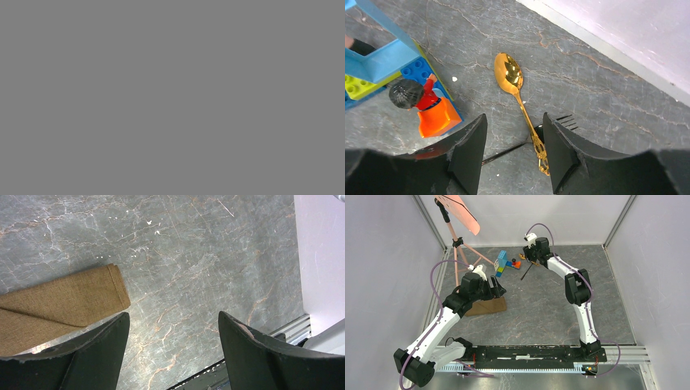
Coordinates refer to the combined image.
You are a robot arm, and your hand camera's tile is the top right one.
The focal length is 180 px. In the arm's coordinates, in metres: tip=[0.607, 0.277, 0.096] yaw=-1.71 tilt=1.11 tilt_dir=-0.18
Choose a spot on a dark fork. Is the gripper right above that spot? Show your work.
Dark fork: pixel (507, 151)
Spot straight below the gripper: (510, 124)
Offset right in the picture ≈ -0.002 m
Offset up in the picture ≈ -0.034 m
Picture right, in the arm's axes = (cos(yaw), sin(yaw)) = (cos(-1.71), sin(-1.71)) = (-0.139, -0.990)
Picture up, in the arm's axes = (-sin(yaw), cos(yaw)) = (0.990, -0.139)
Move = offset right × picture right + offset up × picture up = -0.002 × (-0.139, -0.990) + (-0.034) × (0.990, -0.139) = (-0.033, 0.007) m
New position = tip + move = (0.607, 0.277) + (-0.033, 0.007) = (0.574, 0.284) m
Distance to move = √((-0.033)² + 0.007²) = 0.034 m
Lined up (within 0.02 m)? 0.034 ≥ 0.02, so no
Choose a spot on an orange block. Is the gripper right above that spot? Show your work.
Orange block: pixel (436, 117)
Spot straight below the gripper: (510, 124)
Offset right in the picture ≈ -0.080 m
Offset up in the picture ≈ 0.003 m
Picture right, in the arm's axes = (cos(yaw), sin(yaw)) = (cos(-1.71), sin(-1.71)) = (-0.139, -0.990)
Picture up, in the arm's axes = (-sin(yaw), cos(yaw)) = (0.990, -0.139)
Move = offset right × picture right + offset up × picture up = -0.080 × (-0.139, -0.990) + 0.003 × (0.990, -0.139) = (0.014, 0.079) m
New position = tip + move = (0.607, 0.277) + (0.014, 0.079) = (0.621, 0.356) m
Distance to move = √(0.014² + 0.079²) = 0.080 m
Lined up (within 0.02 m)? 0.080 ≥ 0.02, so no
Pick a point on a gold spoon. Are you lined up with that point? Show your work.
Gold spoon: pixel (507, 74)
Spot straight below the gripper: (510, 124)
Offset right in the picture ≈ -0.004 m
Offset up in the picture ≈ 0.059 m
Picture right, in the arm's axes = (cos(yaw), sin(yaw)) = (cos(-1.71), sin(-1.71)) = (-0.139, -0.990)
Picture up, in the arm's axes = (-sin(yaw), cos(yaw)) = (0.990, -0.139)
Move = offset right × picture right + offset up × picture up = -0.004 × (-0.139, -0.990) + 0.059 × (0.990, -0.139) = (0.059, -0.004) m
New position = tip + move = (0.607, 0.277) + (0.059, -0.004) = (0.666, 0.273) m
Distance to move = √(0.059² + (-0.004)²) = 0.059 m
Lined up (within 0.02 m)? 0.059 ≥ 0.02, so no
